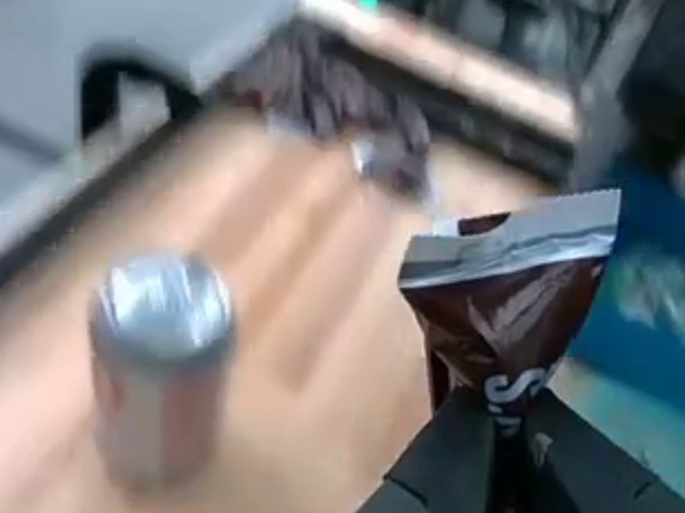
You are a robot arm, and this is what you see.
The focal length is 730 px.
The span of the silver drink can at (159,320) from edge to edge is 2.2 inches.
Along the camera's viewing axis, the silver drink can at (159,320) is 12.4 inches out.
